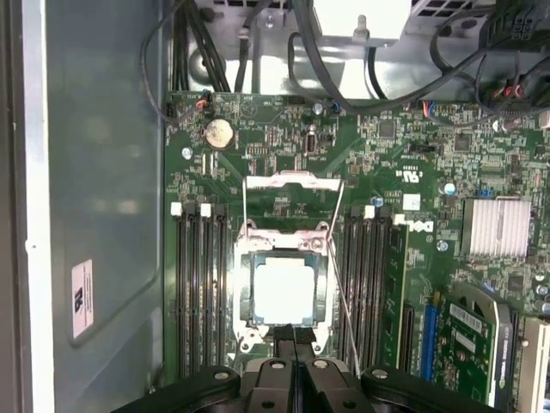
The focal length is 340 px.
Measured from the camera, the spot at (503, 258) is 267 mm away.
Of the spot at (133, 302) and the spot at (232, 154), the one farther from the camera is the spot at (232, 154).
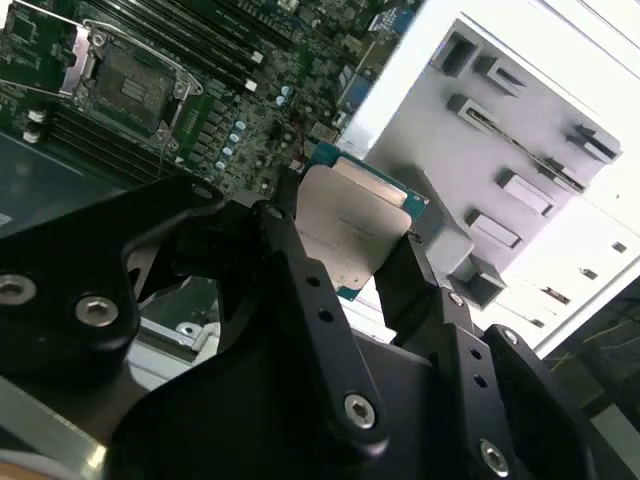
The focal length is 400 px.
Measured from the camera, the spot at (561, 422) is 87 mm away.
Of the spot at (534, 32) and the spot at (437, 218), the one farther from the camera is the spot at (534, 32).
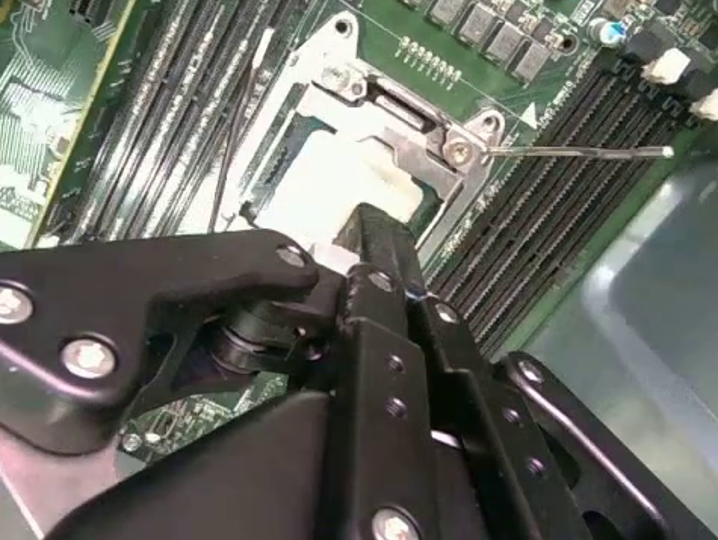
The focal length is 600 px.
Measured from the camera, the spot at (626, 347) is 195 mm away.
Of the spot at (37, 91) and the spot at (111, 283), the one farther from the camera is the spot at (37, 91).
